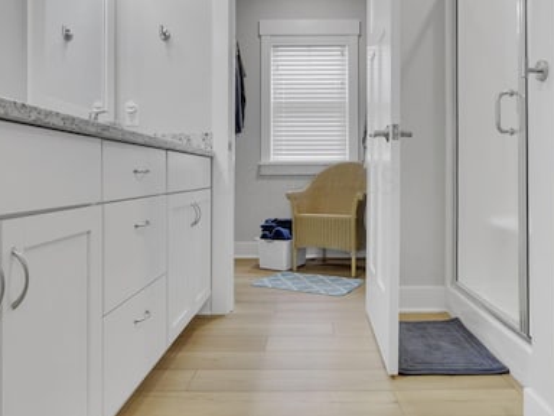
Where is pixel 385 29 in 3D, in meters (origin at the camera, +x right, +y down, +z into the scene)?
(0.44, -0.71, 1.89)

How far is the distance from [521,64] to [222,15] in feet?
4.83

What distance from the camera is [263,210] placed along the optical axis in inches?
172

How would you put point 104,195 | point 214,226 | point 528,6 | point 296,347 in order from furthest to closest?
point 214,226 > point 296,347 > point 528,6 > point 104,195

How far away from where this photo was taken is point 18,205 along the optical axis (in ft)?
2.83

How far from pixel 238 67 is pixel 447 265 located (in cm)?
230

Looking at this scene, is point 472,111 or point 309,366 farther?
point 472,111

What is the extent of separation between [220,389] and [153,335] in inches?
11.5

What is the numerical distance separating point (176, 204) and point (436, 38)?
164 centimetres

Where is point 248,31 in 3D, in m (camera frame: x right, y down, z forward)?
(-0.25, -1.58, 4.28)

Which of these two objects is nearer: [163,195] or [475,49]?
[163,195]

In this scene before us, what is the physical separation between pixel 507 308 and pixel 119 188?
152 centimetres

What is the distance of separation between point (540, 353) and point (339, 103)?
131 inches

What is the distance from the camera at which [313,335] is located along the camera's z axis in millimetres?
2233

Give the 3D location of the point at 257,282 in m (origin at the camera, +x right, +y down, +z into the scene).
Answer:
(-0.13, 0.50, 3.35)

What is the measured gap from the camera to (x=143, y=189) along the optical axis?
1.52 metres

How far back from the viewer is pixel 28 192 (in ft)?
2.93

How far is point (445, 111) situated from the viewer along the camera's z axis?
253cm

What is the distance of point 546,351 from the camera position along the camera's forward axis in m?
1.25

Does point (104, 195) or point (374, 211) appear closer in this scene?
point (104, 195)

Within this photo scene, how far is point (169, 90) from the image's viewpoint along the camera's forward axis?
257 centimetres

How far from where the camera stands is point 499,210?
2.00 m

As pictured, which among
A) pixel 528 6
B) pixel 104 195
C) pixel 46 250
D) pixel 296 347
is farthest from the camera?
pixel 296 347
